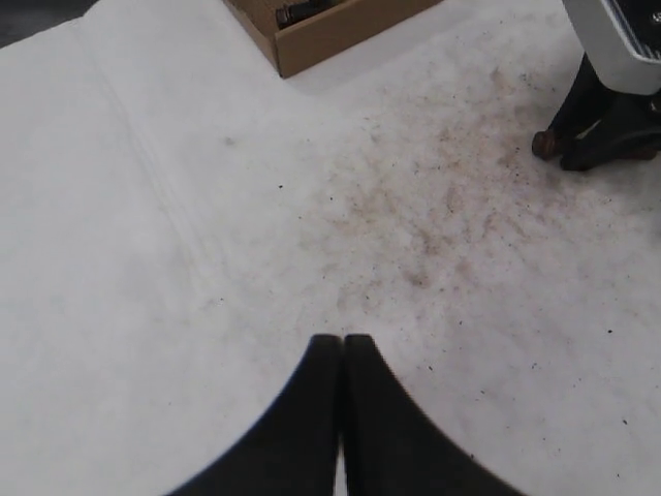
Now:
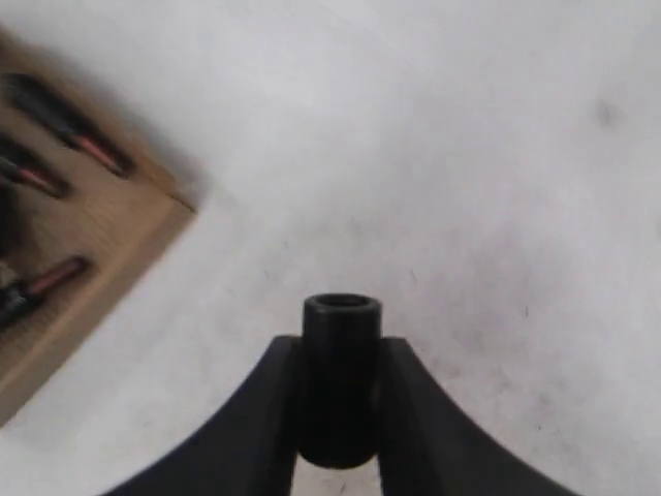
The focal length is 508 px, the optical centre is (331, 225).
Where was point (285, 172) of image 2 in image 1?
out of view
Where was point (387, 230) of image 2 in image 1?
[560, 19]
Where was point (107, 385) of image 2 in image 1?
[337, 72]
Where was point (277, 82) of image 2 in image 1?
out of view
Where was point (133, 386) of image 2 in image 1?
[354, 75]
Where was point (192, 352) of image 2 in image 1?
[400, 64]
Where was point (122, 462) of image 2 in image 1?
[337, 113]
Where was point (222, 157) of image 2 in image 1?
out of view
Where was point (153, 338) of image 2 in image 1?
[374, 52]
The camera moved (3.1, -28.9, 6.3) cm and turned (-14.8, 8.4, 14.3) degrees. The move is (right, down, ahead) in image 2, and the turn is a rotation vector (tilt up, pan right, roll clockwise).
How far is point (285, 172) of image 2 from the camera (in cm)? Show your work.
Match in image 1: out of view, so can't triangulate
Depth by eye: about 29.9 cm
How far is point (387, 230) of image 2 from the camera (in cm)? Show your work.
Match in image 1: (560, 19)
Lens distortion: small
Corrected for the turn = (560, 19) rotated by (14.8, -8.4, -14.3) degrees = (425, -189)
Disparity in y = -189 - 230 = -419 px
Pixels from centre = -189 - 225 = -414 px
Depth = (focal length * move down - pixels from centre * move ahead) / disparity = (508 * (-28.9) - (-414) * 6.3) / (-419) = (-14681.2 - (-2608.2)) / (-419) = -12073 / (-419) = 28.8 cm
